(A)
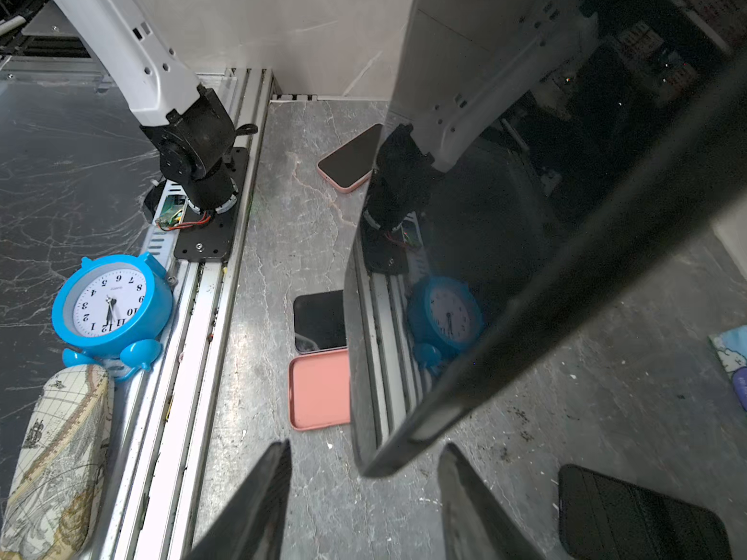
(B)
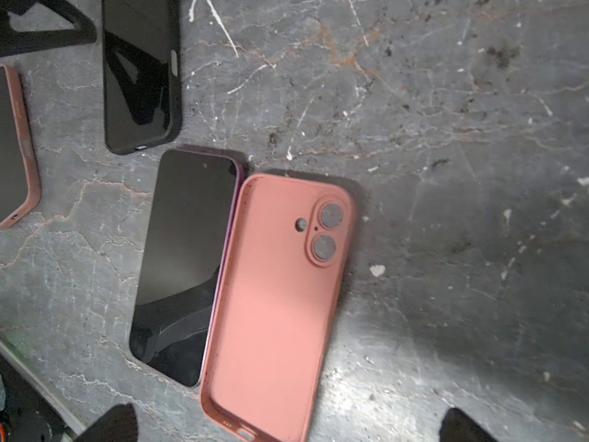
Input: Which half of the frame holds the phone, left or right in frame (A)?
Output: right
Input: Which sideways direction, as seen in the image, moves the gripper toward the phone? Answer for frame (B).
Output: left
